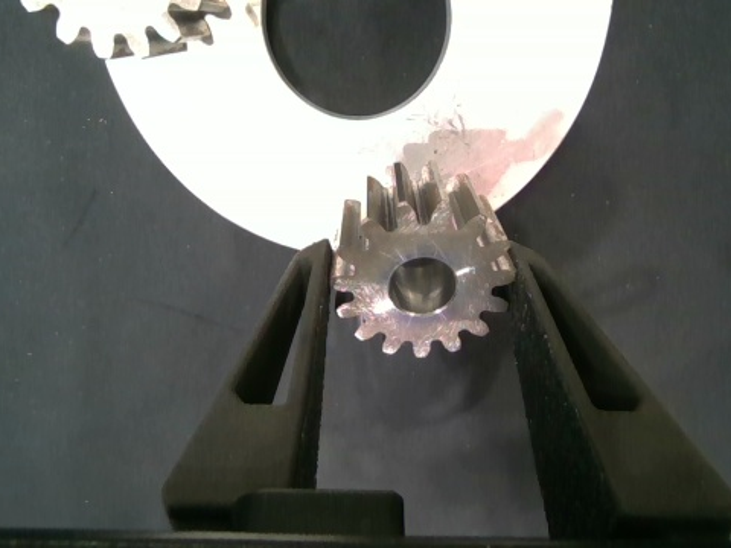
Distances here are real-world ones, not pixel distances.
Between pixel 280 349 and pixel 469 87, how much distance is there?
9.7 centimetres

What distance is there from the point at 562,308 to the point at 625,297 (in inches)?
4.07

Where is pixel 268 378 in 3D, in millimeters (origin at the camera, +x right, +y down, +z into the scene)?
(-17, 18, 87)

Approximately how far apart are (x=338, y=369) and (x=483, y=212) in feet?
0.346

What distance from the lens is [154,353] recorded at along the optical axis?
0.185m

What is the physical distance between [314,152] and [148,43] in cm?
5.4

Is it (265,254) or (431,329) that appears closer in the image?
(431,329)

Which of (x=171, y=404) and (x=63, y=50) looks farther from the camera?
(x=171, y=404)

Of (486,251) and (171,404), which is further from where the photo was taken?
(171,404)

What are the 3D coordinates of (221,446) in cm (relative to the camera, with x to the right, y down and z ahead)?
(-2.0, 2.4, 7.0)

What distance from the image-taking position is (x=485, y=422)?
20.7 cm

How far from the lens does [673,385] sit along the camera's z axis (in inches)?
8.02

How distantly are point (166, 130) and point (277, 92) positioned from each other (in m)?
0.035

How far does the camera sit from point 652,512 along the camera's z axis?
6.2 cm

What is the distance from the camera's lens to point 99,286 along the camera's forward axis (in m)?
0.171

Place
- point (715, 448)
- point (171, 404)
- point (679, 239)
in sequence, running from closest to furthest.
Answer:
point (679, 239) < point (171, 404) < point (715, 448)

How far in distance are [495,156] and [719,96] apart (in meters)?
0.073

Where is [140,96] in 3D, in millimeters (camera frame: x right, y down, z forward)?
(-64, -50, 140)

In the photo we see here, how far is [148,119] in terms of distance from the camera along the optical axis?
0.143 m

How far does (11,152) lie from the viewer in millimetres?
150

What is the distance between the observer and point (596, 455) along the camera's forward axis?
0.070m

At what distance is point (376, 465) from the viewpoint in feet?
0.708

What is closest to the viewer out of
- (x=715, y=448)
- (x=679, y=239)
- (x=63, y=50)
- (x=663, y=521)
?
(x=663, y=521)
